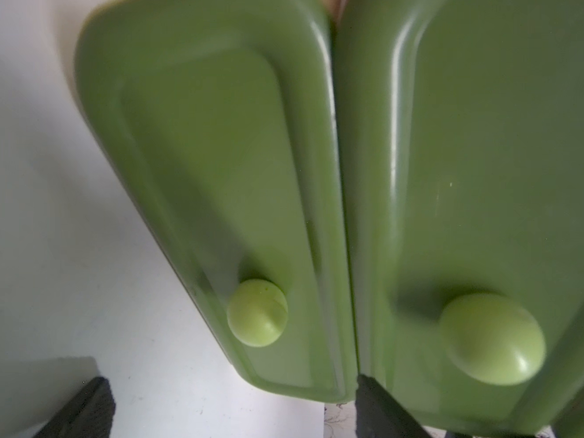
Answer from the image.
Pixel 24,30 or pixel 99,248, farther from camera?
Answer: pixel 99,248
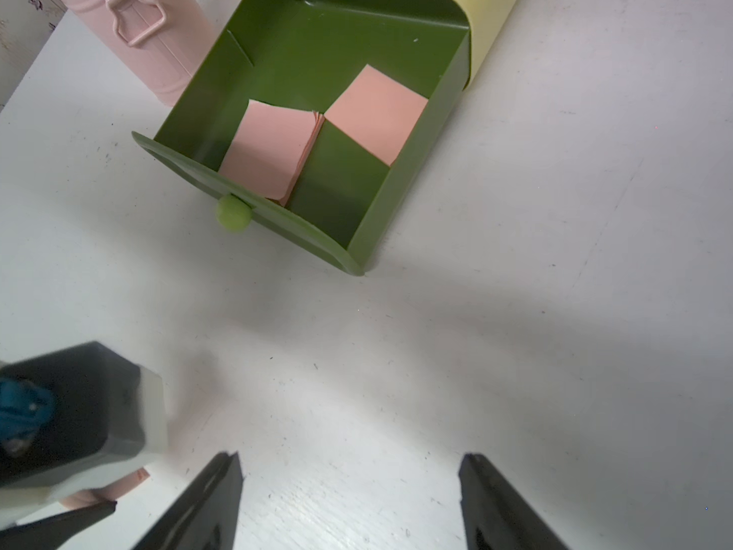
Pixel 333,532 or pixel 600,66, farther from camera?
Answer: pixel 600,66
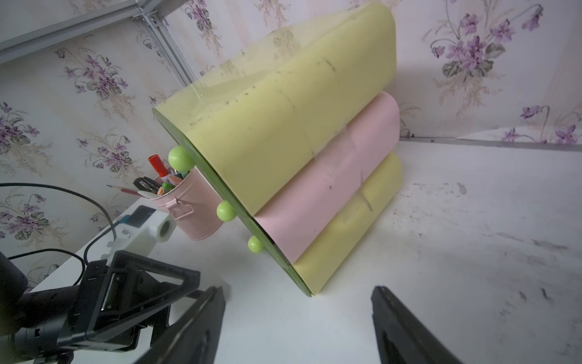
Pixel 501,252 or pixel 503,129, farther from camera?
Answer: pixel 503,129
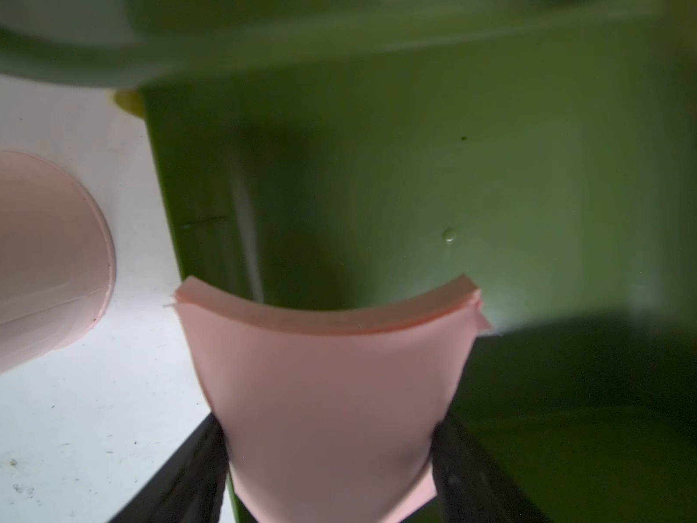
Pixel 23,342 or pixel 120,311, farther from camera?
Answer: pixel 120,311
